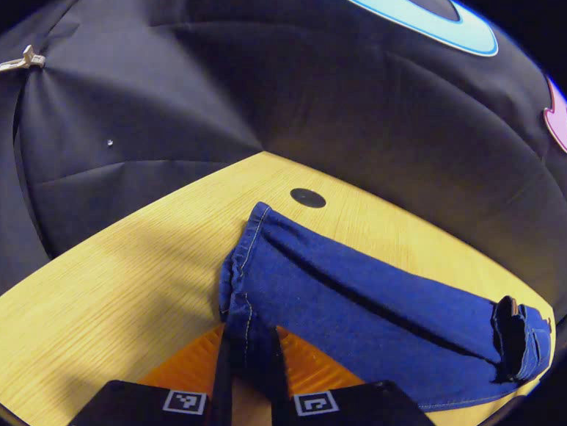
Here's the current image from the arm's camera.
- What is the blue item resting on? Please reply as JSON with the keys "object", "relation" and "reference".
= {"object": "blue denim garment", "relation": "on", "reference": "wooden table"}
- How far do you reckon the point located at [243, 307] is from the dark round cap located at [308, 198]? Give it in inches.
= 8.4
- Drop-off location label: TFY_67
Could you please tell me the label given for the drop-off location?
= TFY_67
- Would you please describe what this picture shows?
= A gripper with orange fingers and square black-and-white markers is over a blue denim garment on a light wooden table, with a dark backdrop behind it.
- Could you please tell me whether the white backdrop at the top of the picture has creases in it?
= It has creases, but it's black, not white.
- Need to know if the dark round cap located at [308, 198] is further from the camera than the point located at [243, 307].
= yep
